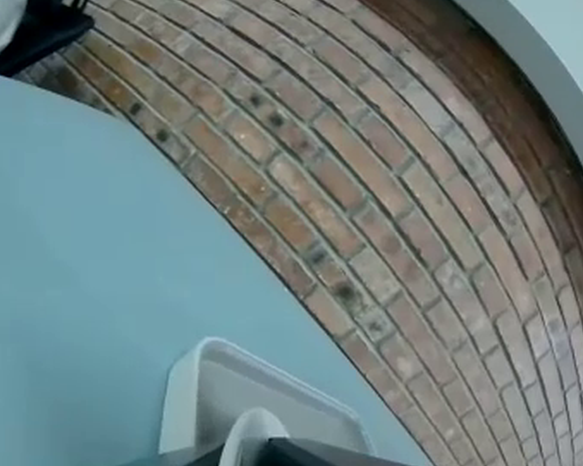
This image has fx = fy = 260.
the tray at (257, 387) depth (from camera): 15.0 cm
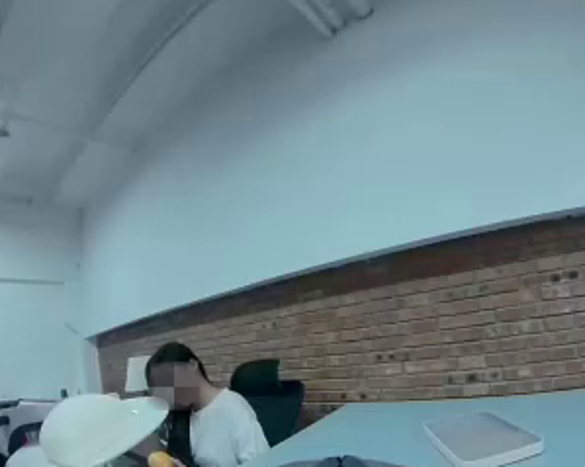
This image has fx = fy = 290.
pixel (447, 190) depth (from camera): 107.7 cm
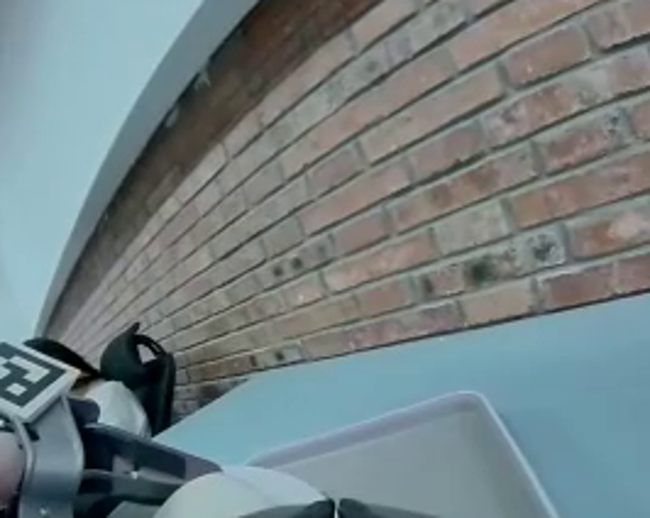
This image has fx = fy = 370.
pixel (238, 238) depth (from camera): 84.7 cm
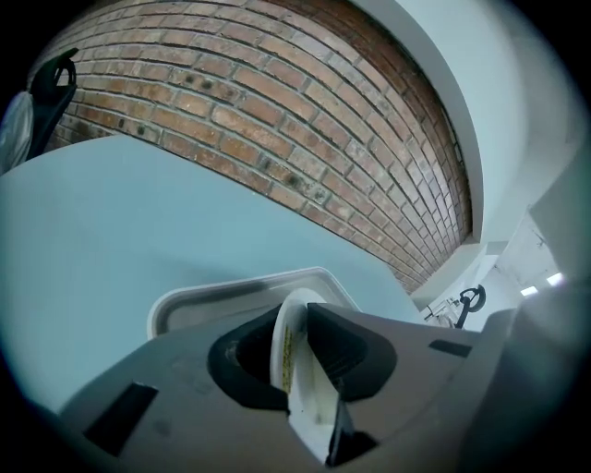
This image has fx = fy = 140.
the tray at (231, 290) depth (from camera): 11.6 cm
